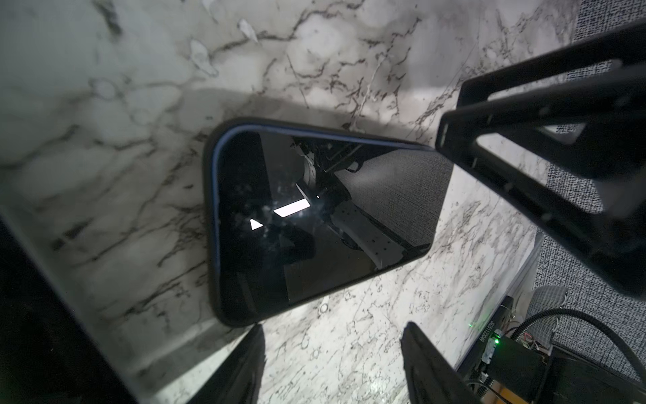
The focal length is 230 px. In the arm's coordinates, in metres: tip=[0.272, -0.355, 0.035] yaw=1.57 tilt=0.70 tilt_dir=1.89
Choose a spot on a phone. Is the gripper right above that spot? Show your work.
Phone: at (324, 202)
Going straight down, the gripper lands at: (295, 302)
Offset right in the image ≈ 0.009 m
Offset up in the image ≈ 0.050 m
Image right, in the arm's axes = (cos(yaw), sin(yaw)) = (cos(1.57), sin(1.57)) = (0.001, 1.000)
Image up, in the arm's axes = (-sin(yaw), cos(yaw)) = (-1.000, 0.001)
Move = offset right · image right + offset up · image up = 0.009 · (0.001, 1.000) + 0.050 · (-1.000, 0.001) = (-0.050, 0.009) m
Target = tip + move = (0.272, -0.355) + (-0.050, 0.009) = (0.222, -0.346) m
Distance to move = √((-0.050)² + 0.009²) = 0.051 m
Lined up (within 0.02 m)? 0.051 ≥ 0.02, so no
